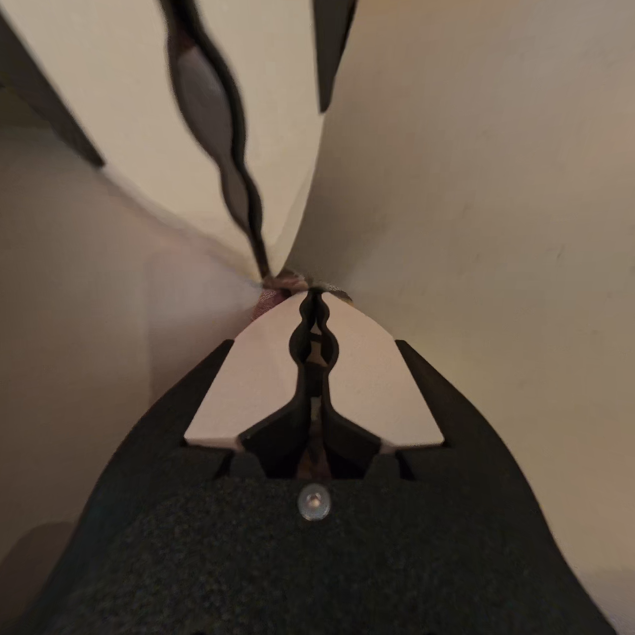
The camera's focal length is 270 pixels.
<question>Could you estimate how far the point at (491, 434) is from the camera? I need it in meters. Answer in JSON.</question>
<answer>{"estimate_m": 0.07}</answer>
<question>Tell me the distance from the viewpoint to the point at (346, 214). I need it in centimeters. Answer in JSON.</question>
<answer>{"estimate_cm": 15}</answer>
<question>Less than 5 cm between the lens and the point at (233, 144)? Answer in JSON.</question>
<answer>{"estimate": false}</answer>
